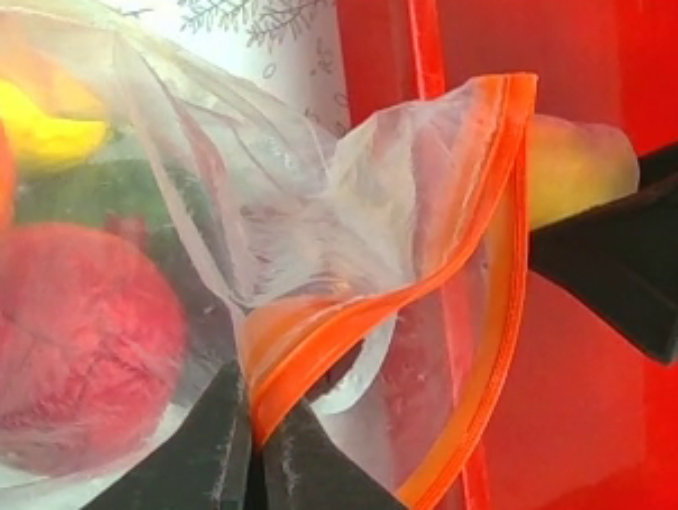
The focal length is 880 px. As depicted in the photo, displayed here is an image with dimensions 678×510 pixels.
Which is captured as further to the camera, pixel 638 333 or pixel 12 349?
pixel 638 333

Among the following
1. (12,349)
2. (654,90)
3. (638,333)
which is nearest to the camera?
(12,349)

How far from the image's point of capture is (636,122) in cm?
49.9

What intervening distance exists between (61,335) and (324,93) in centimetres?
19.6

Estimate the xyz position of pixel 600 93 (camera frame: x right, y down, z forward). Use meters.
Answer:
(0.138, -0.086, 0.482)

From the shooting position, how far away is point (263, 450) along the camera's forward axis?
0.351ft

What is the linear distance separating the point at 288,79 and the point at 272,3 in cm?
3.3

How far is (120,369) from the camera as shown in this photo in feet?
0.790

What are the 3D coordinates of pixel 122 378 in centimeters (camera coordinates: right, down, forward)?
(-6.1, 3.4, 24.1)

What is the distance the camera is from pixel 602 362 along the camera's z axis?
49.7 centimetres

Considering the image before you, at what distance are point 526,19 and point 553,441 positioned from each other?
0.220 metres

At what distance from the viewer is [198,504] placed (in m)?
0.084

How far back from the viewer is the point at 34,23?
0.305 metres

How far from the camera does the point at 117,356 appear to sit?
24.0cm

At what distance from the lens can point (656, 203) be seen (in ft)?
1.046

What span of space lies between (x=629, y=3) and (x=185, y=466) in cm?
45.9

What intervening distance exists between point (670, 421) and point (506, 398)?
0.433 feet

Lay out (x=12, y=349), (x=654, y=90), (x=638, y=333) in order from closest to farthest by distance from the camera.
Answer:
(x=12, y=349)
(x=638, y=333)
(x=654, y=90)

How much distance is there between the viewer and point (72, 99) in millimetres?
276

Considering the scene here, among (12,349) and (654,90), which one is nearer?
(12,349)

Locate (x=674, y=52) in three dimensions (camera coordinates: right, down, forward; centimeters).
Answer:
(18.7, -11.3, 51.1)

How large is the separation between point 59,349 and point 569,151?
23.3 cm
